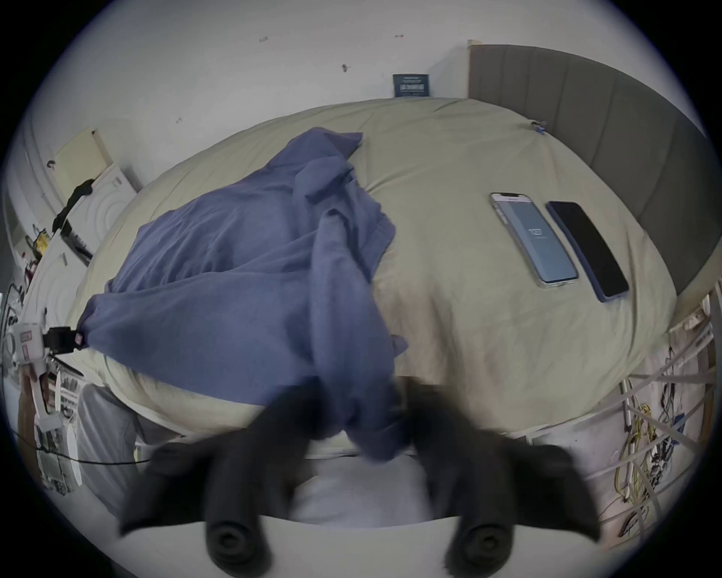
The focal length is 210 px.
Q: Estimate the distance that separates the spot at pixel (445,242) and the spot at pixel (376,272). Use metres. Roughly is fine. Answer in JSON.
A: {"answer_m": 0.08}
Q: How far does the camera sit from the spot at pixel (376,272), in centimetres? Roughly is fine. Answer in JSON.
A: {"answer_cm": 19}
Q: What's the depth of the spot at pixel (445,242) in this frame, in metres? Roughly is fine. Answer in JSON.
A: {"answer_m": 0.20}
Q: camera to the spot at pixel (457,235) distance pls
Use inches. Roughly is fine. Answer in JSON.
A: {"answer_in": 8}
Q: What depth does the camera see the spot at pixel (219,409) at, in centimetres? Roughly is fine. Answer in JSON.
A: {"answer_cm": 15}
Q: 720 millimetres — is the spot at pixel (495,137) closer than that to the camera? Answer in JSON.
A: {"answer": true}
